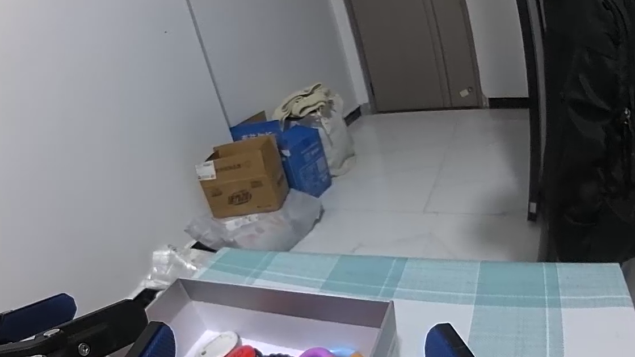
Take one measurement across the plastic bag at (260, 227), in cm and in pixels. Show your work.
Real size ≈ 43.4 cm
Opposite edges: (205, 244), (322, 210)
Size in the image = sqrt((322 - 205)^2 + (244 - 210)^2) = 122 px
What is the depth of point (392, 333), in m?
0.193
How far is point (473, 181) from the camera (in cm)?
124.8
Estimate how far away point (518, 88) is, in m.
1.816
